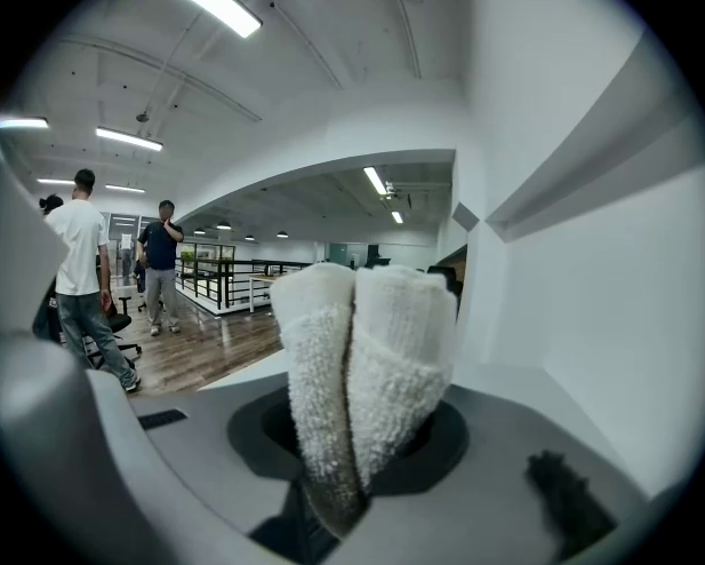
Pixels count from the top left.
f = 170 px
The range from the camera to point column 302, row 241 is 5044 mm.
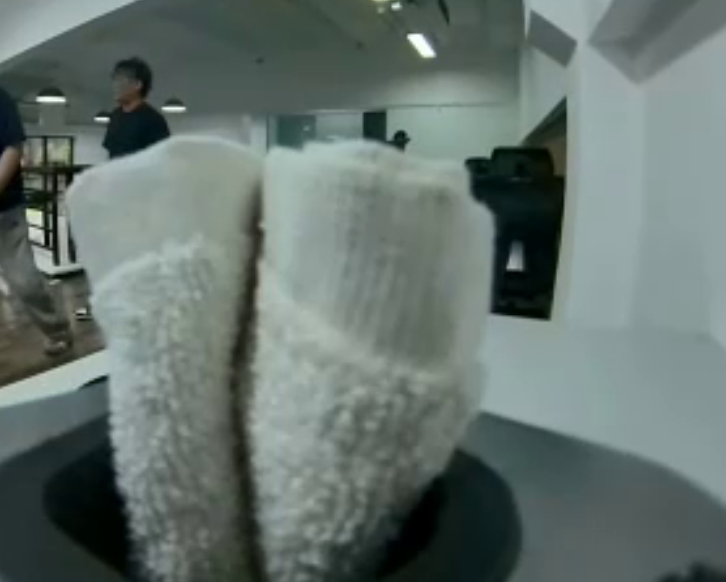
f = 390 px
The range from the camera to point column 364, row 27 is 4383 mm.
